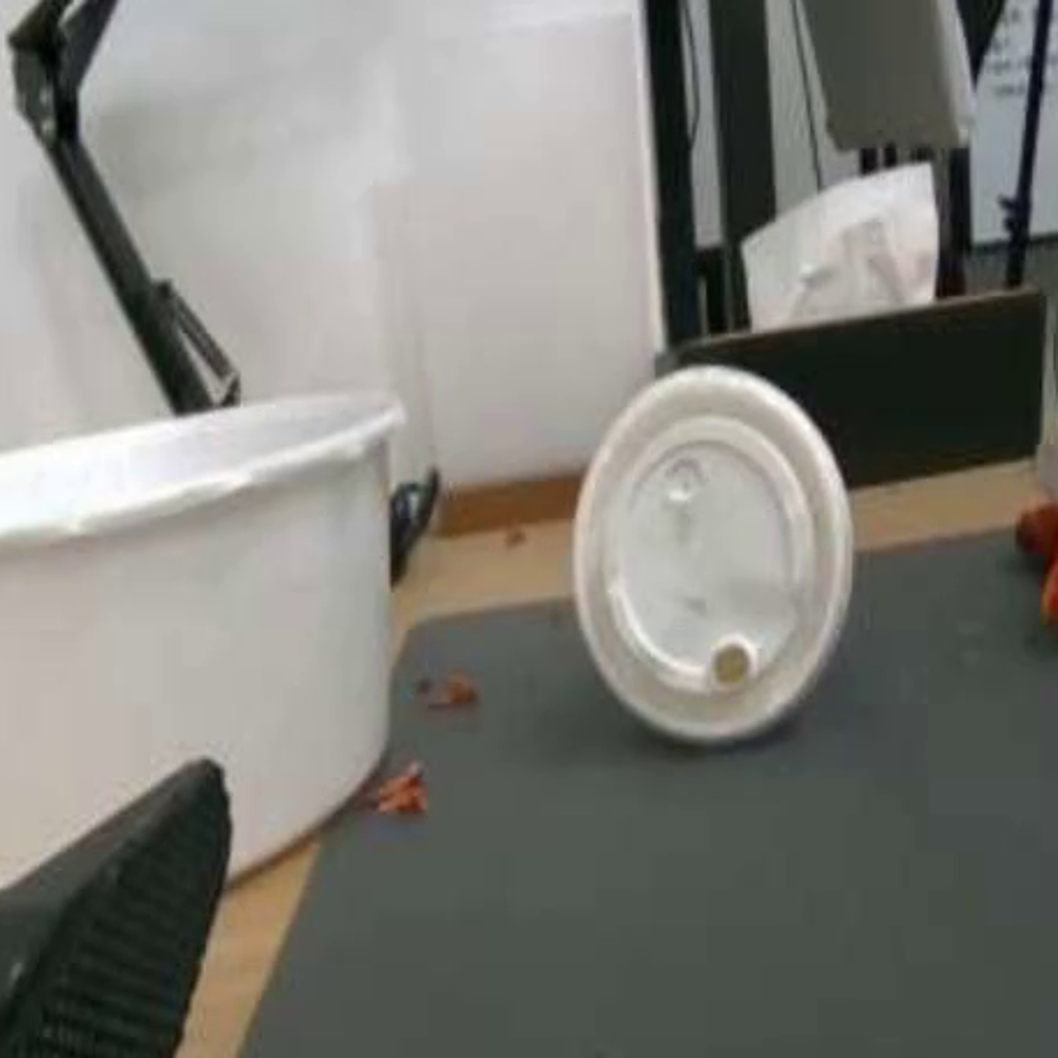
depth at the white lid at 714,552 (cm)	34
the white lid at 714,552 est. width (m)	0.08
